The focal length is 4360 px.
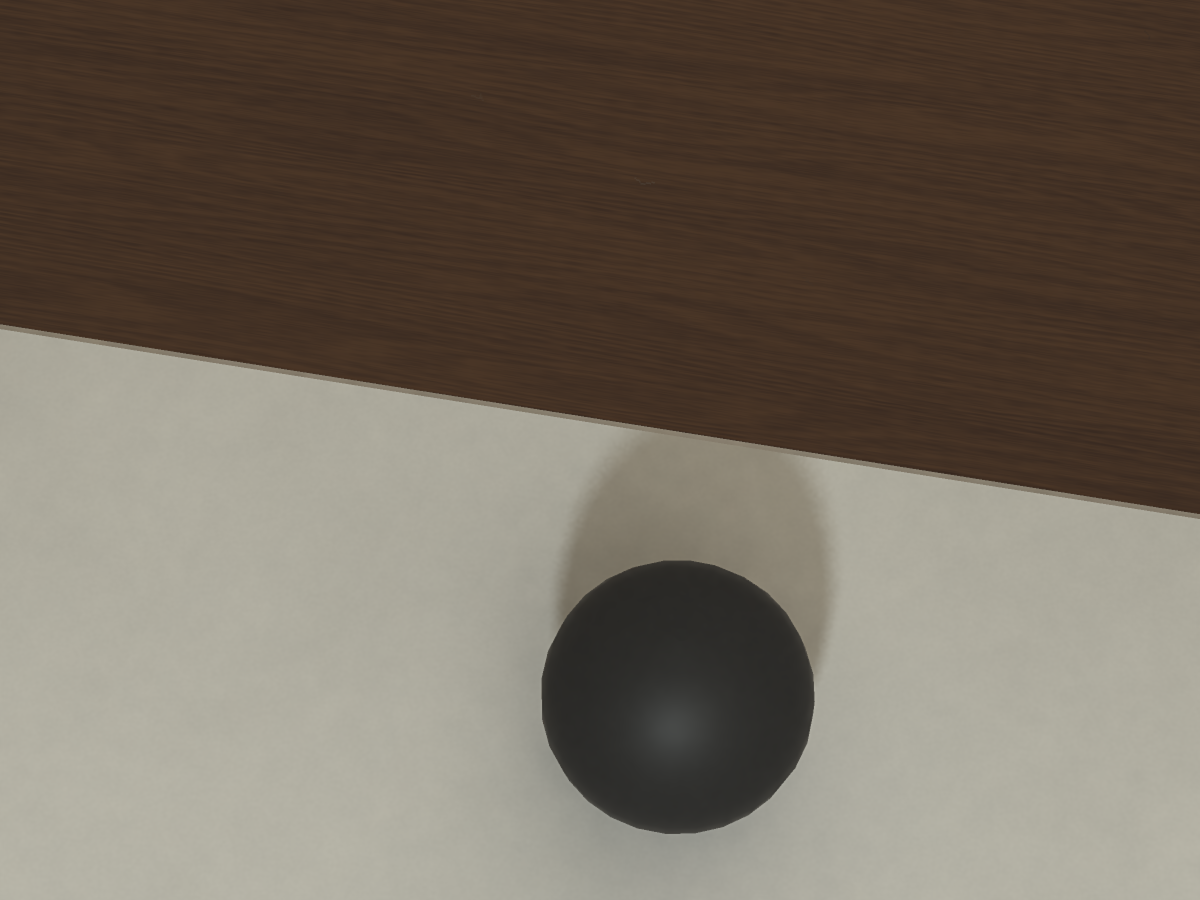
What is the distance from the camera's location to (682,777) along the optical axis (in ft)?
2.02

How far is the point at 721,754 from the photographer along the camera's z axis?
2.022 ft

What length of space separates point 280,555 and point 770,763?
9.1 centimetres

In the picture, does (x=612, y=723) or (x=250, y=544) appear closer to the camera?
(x=612, y=723)

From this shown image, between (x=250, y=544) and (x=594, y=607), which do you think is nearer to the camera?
(x=594, y=607)

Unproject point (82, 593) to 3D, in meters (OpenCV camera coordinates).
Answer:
(-0.079, 0.022, 0.663)

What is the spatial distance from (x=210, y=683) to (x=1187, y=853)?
14.8 cm

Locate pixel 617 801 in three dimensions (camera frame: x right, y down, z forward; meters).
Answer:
(0.002, 0.050, 0.623)

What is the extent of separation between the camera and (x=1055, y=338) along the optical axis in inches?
58.65

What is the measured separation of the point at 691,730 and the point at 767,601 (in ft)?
0.08

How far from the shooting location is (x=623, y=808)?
62.4 centimetres

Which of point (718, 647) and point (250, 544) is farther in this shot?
point (250, 544)

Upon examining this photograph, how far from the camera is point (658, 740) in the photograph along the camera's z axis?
0.61 m

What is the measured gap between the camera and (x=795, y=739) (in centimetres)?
62.5

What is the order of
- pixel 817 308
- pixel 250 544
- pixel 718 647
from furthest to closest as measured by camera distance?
pixel 817 308
pixel 250 544
pixel 718 647

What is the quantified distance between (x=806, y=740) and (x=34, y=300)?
89.4 centimetres

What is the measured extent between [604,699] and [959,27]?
962 mm

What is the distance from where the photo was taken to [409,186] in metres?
1.52

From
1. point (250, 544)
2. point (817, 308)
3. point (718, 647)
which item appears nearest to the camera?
point (718, 647)

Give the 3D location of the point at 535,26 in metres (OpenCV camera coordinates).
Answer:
(-0.023, -0.151, 1.550)

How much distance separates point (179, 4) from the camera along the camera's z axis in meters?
1.55

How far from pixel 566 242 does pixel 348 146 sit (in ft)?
0.28

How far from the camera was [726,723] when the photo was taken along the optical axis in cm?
61.5
